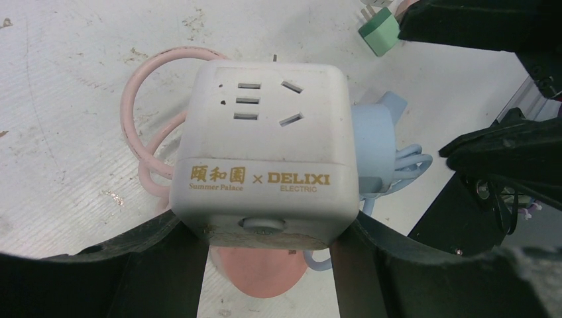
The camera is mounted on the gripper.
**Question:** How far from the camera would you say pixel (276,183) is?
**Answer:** 7.9 centimetres

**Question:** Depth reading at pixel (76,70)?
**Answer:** 24.7 centimetres

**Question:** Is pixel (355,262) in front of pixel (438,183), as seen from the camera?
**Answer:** yes

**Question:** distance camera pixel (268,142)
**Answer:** 8.5 centimetres

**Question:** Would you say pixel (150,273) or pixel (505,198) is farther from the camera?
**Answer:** pixel (505,198)

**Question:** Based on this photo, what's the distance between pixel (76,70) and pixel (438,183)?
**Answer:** 44.4 centimetres

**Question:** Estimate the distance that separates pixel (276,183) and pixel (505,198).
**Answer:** 51.5 centimetres

